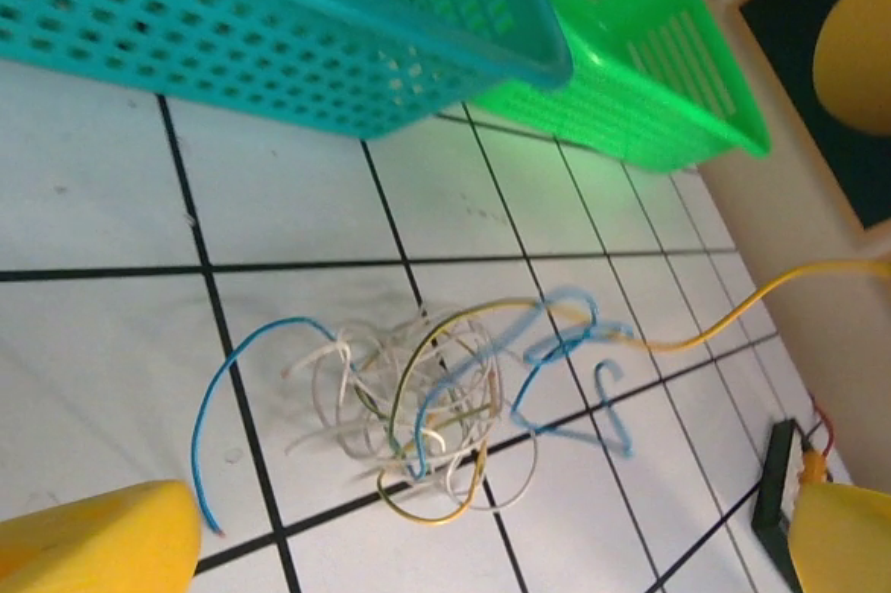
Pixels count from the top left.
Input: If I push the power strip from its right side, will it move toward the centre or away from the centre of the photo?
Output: toward the centre
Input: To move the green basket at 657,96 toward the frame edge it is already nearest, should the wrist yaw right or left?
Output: left
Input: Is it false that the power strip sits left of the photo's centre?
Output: yes
